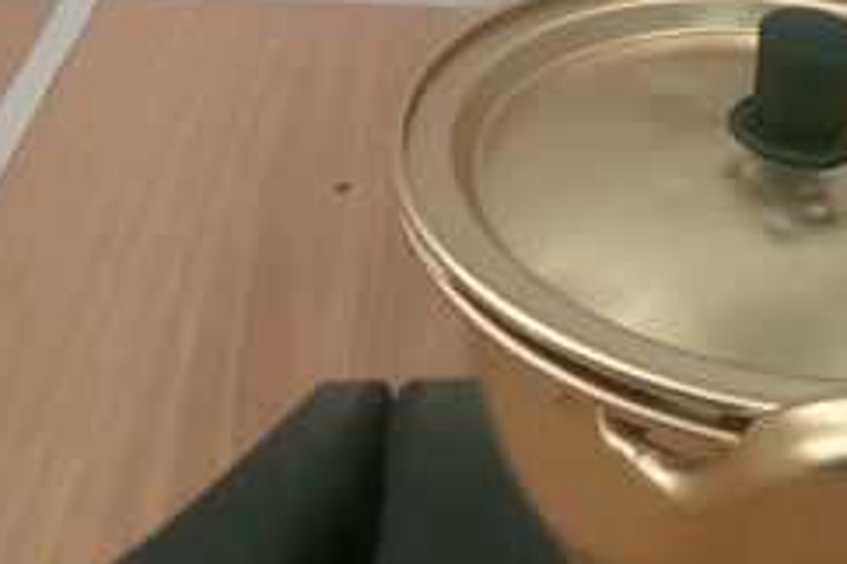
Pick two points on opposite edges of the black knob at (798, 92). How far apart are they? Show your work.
True size ≈ 3.2 cm
Edges: (790, 166), (809, 10)
Apparent size = sqrt((809 - 790)^2 + (166 - 10)^2) = 157 px
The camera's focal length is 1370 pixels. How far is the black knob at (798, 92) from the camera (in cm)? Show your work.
Depth = focal length * true size / apparent size = 1370 * 3.2 / 157 = 27.9 cm
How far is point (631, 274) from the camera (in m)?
0.258
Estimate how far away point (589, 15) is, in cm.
33.6
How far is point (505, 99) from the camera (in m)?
0.312
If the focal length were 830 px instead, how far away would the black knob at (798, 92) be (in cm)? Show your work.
Depth = focal length * true size / apparent size = 830 * 3.2 / 157 = 16.9 cm
